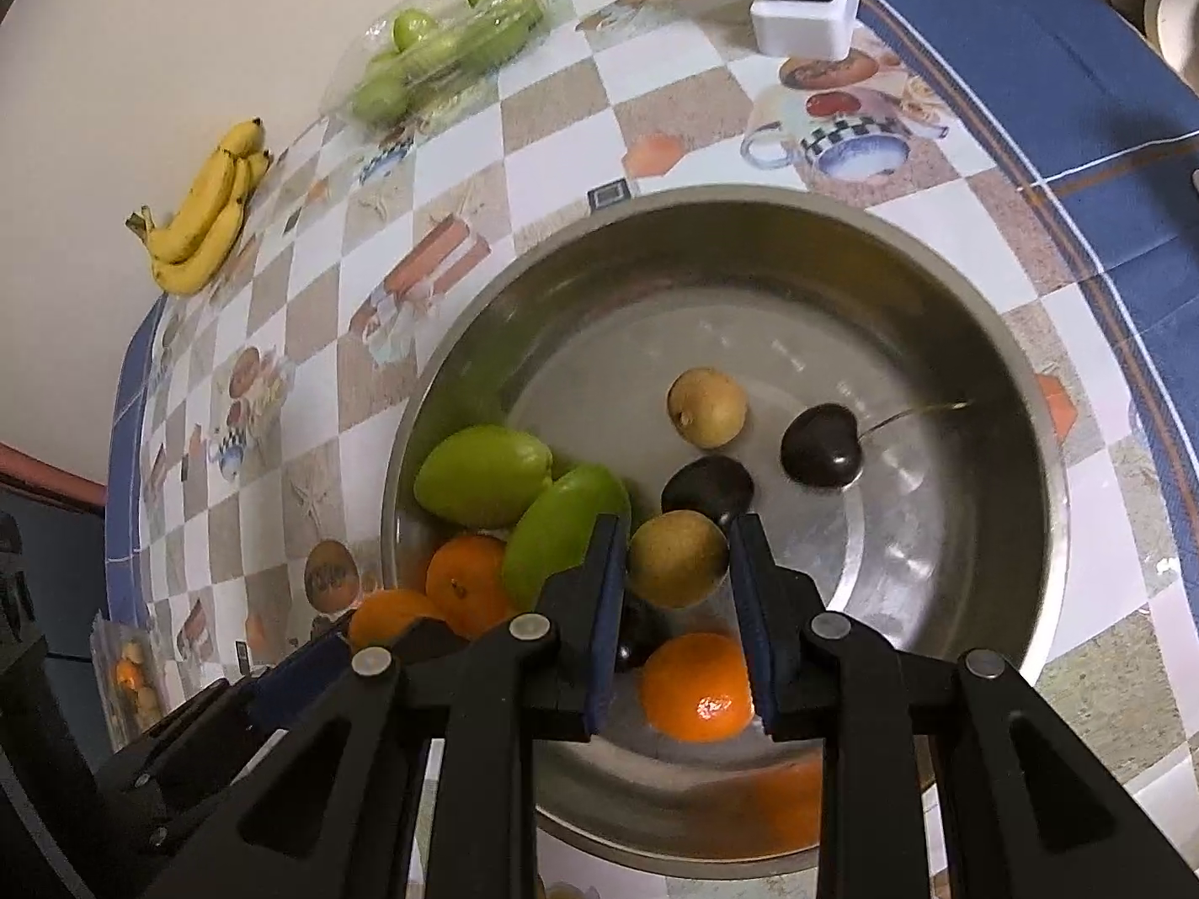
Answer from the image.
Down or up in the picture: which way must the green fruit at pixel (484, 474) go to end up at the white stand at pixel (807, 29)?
Up.
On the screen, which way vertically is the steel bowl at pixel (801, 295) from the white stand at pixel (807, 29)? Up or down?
Down.
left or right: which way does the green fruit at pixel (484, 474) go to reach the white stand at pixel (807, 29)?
Right.
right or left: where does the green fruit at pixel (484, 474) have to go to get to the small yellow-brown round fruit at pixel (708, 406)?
Right.
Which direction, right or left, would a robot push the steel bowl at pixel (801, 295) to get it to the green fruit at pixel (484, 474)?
Left.
